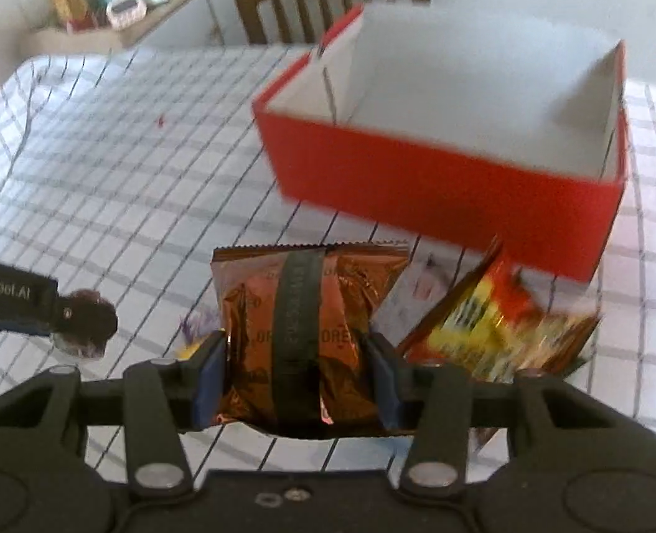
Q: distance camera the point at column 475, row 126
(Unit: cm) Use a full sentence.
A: Relative to the camera, the point at column 475, row 126 sits at a depth of 45.0cm.
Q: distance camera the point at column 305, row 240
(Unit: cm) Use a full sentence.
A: Relative to the camera, the point at column 305, row 240 sits at a depth of 39.9cm.
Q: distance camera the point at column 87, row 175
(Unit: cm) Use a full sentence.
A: Relative to the camera, the point at column 87, row 175 sits at a depth of 52.9cm.
